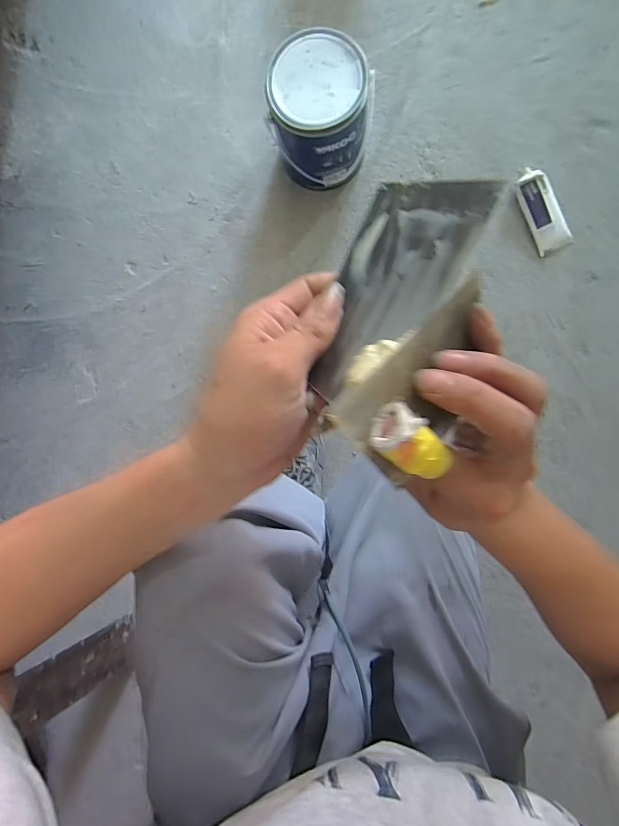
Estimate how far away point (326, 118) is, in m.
0.60
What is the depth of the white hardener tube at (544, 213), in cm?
69.0
